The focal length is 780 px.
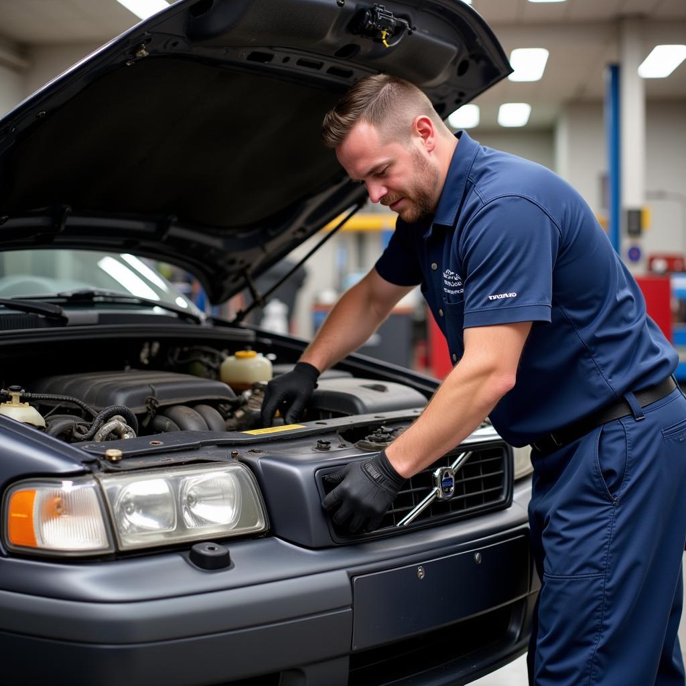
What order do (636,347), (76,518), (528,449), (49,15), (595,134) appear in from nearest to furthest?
(76,518) → (636,347) → (528,449) → (49,15) → (595,134)

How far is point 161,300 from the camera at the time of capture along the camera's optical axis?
291 cm

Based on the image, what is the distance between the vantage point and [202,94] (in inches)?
81.4

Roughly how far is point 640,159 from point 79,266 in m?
8.51

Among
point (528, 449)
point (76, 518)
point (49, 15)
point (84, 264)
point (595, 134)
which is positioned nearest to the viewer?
point (76, 518)

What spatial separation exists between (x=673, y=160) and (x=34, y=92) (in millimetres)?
15204

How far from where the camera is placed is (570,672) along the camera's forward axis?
5.27 ft

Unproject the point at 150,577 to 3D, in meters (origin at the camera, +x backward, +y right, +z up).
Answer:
(-1.34, -0.33, -0.40)

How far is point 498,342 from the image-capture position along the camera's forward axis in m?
1.55

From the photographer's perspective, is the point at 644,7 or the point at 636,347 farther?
the point at 644,7

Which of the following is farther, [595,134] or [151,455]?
[595,134]

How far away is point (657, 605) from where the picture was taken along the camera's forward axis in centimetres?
165

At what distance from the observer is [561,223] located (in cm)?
164

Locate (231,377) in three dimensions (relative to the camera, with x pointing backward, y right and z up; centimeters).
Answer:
(-258, -37, -11)

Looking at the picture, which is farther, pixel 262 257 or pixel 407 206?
pixel 262 257

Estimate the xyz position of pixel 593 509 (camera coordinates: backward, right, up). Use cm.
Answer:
(-164, 52, -35)

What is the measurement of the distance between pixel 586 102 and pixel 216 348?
13415mm

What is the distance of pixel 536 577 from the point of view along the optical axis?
188 centimetres

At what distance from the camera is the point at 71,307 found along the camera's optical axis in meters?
2.57

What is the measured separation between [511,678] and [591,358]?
1.24 metres

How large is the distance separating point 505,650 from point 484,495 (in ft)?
1.16

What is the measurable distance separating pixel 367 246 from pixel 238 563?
15.6 metres

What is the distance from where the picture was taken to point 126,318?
2.63m
